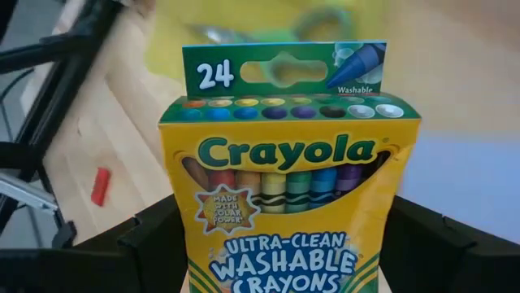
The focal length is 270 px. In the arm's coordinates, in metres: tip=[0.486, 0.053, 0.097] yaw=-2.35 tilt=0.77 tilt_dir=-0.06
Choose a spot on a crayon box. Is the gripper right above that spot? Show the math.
Crayon box: at (288, 143)
Where the gripper would land: (282, 193)
Gap right in the picture ≈ 0.021 m
Gap up in the picture ≈ 0.011 m
Picture right, in the arm's axes = (cos(yaw), sin(yaw)) = (cos(-2.35), sin(-2.35)) = (-0.703, -0.711)
Picture up, in the arm's axes = (-sin(yaw), cos(yaw)) = (0.711, -0.703)
Move = gap right × picture right + gap up × picture up = 0.021 × (-0.703, -0.711) + 0.011 × (0.711, -0.703) = (-0.007, -0.023) m
Target = tip + move = (0.486, 0.053) + (-0.007, -0.023) = (0.479, 0.030) m
Distance to move = √((-0.007)² + (-0.023)²) = 0.024 m
Lined up (within 0.02 m)? 0.024 ≥ 0.02, so no
